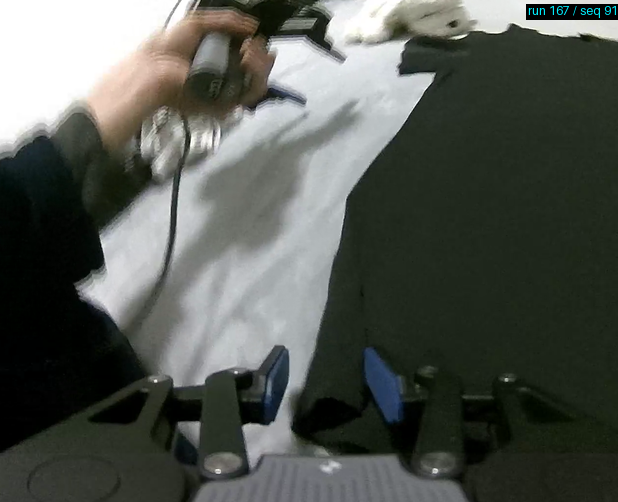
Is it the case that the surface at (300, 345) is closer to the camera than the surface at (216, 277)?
Yes.
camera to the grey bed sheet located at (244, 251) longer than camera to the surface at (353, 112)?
No.
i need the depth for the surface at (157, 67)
22.1 cm.
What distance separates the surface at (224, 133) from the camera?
50.1 cm.
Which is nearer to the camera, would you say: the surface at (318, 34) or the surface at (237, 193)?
The surface at (318, 34).
